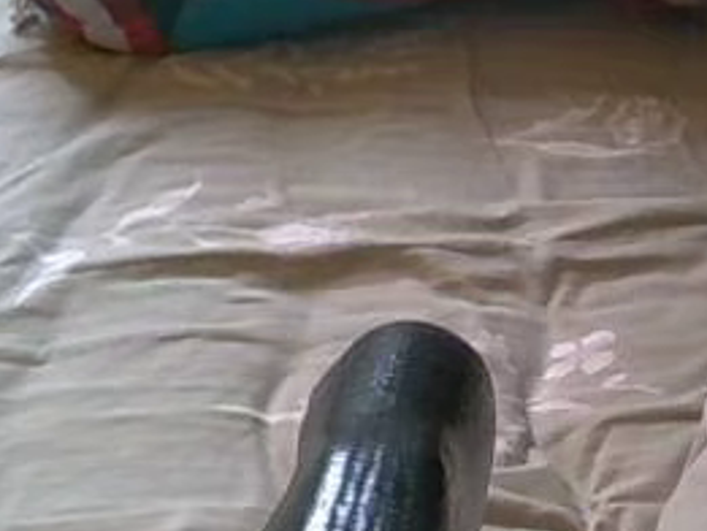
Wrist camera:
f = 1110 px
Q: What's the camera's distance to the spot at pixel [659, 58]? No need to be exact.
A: 86 centimetres
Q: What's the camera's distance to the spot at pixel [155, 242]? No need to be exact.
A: 73 centimetres
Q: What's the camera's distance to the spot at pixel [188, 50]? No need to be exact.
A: 91 centimetres
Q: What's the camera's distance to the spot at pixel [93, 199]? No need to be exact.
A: 77 centimetres
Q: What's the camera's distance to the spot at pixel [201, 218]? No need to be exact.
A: 74 centimetres
